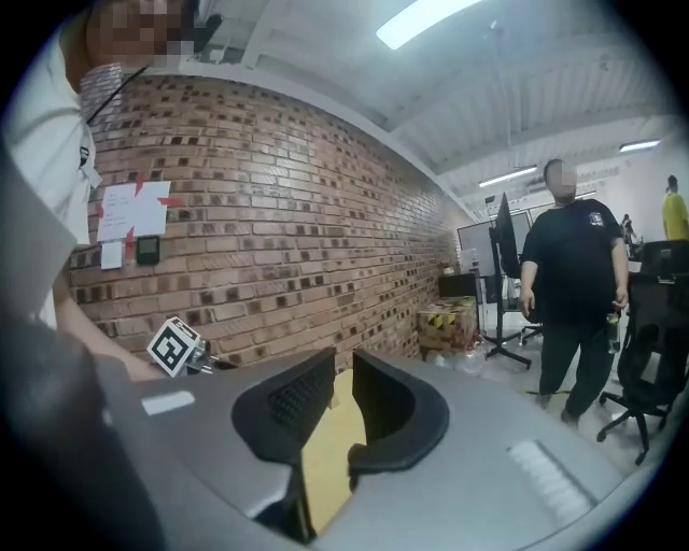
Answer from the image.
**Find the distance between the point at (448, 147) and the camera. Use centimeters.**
199.8 centimeters

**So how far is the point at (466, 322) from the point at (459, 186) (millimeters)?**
3796 millimeters

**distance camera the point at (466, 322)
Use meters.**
1.042 meters

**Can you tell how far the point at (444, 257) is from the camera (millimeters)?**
1970 millimeters

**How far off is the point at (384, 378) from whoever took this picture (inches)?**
2.8 inches

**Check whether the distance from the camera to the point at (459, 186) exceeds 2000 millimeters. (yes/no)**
yes

